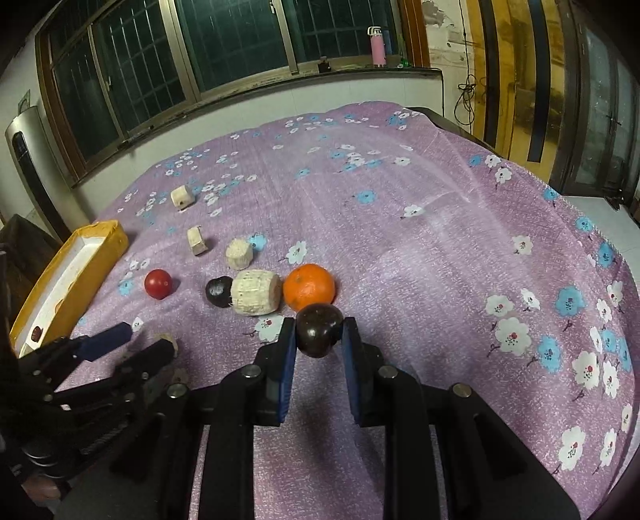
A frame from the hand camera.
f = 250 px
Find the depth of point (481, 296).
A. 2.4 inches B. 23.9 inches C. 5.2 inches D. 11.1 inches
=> C.
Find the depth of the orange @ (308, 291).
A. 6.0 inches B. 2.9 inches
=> A.
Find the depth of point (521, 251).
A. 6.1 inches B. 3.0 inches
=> A.
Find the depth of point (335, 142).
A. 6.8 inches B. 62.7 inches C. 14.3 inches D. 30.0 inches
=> C.
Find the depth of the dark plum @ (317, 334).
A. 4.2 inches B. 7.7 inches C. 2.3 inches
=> A.
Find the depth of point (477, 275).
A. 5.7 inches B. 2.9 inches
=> A.
